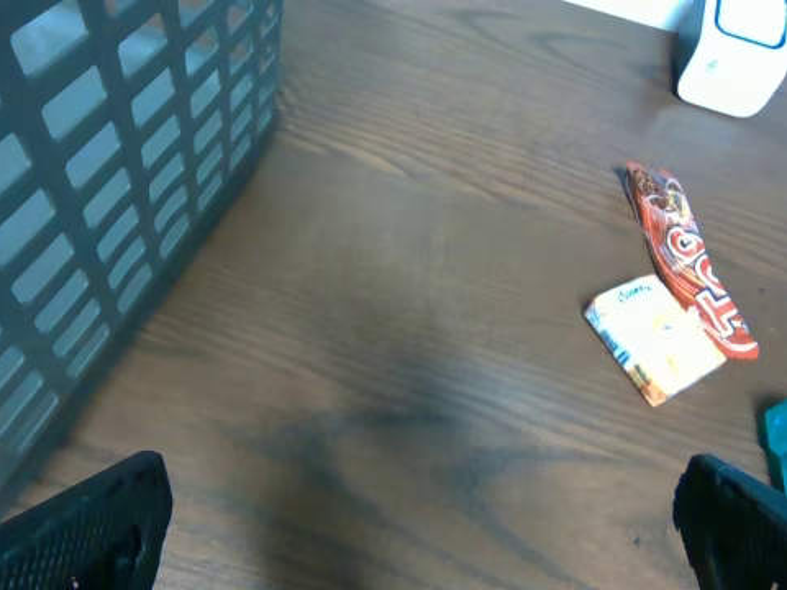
**Question:** how much further does the gripper need to advance to be level with the red-brown snack packet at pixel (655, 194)
(Unit: centimetres)
**Answer:** approximately 33.4 cm

**Question:** For the red-brown snack packet, what's the left/right correction for the gripper? (Unit: centimetres)
**Answer:** right 18.2 cm

